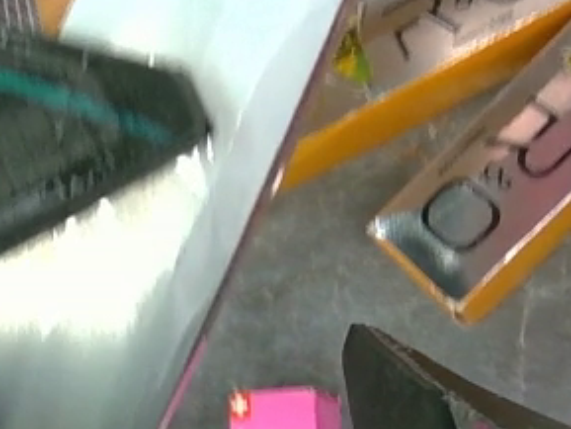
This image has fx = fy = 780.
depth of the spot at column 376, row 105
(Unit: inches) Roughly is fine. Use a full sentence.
The spot at column 376, row 105 has a depth from the camera of 13 inches.
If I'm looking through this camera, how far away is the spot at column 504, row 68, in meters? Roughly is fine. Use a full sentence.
From where the picture was taken, the spot at column 504, row 68 is about 0.34 meters away.
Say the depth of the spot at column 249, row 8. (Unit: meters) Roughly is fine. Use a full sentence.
Looking through the camera, the spot at column 249, row 8 is about 0.12 meters away.
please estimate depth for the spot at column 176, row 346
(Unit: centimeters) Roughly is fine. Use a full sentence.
The distance from the camera to the spot at column 176, row 346 is 12 centimeters.
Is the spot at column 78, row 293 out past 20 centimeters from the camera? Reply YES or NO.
NO
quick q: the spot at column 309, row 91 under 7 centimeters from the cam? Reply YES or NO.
NO
